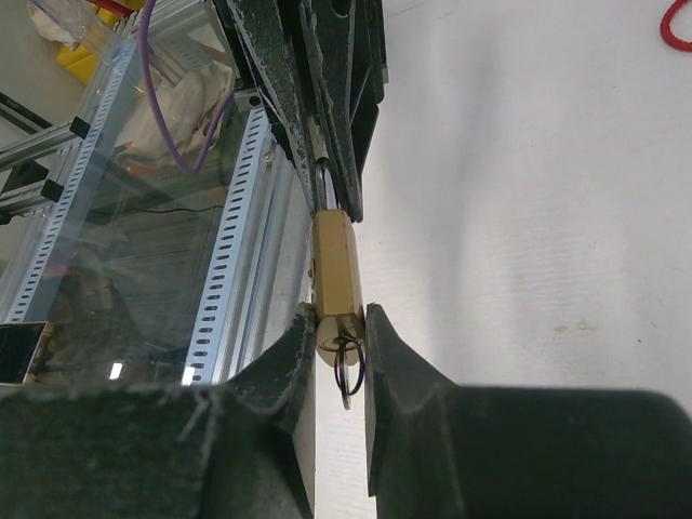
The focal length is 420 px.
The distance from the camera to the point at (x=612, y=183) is 11 inches.
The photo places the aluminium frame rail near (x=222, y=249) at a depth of 17 inches.
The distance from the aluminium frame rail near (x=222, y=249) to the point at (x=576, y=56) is 14 inches.
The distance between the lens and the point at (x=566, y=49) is 13 inches.
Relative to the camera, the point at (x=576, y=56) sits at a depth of 13 inches.
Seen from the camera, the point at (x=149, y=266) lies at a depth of 20 inches.
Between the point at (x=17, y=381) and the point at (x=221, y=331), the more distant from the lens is the point at (x=17, y=381).
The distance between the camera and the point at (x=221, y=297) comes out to 16 inches.
